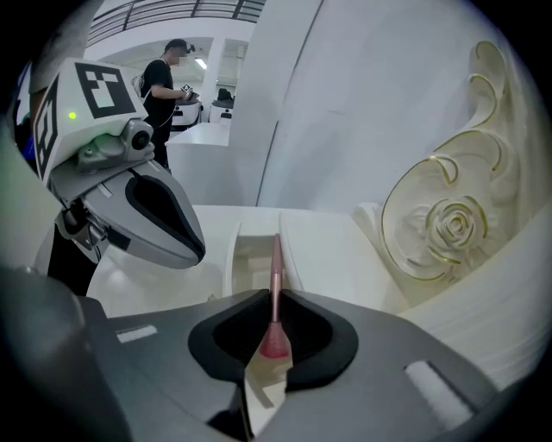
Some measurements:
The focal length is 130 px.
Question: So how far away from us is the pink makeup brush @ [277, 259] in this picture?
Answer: approximately 12.2cm

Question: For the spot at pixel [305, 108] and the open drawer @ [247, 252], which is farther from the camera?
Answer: the spot at pixel [305, 108]

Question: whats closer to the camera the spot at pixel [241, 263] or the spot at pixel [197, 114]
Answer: the spot at pixel [241, 263]

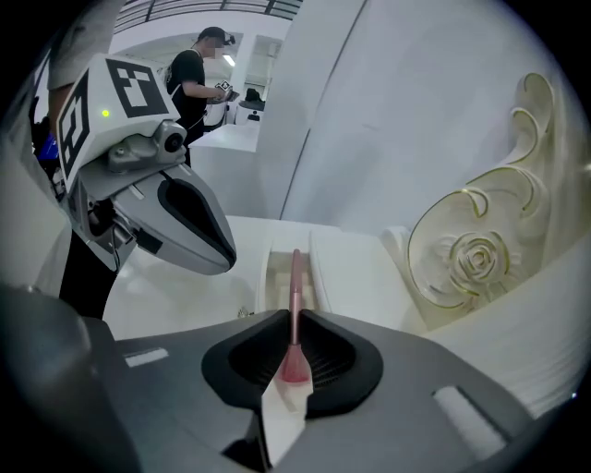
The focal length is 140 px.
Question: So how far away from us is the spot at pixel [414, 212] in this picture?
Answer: approximately 18.3cm

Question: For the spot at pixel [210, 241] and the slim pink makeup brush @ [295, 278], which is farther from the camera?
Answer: the slim pink makeup brush @ [295, 278]

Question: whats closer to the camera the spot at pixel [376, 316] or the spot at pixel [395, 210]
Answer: the spot at pixel [376, 316]

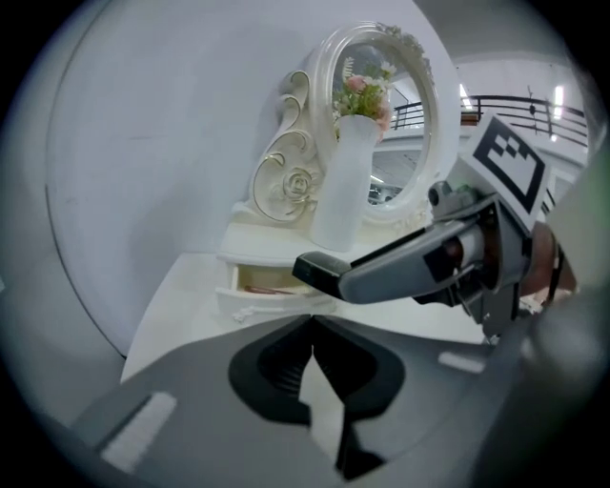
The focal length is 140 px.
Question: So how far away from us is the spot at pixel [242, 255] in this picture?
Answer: approximately 17.3cm

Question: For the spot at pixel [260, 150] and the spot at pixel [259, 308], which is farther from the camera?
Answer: the spot at pixel [260, 150]

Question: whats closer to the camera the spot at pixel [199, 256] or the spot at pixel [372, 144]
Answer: the spot at pixel [372, 144]

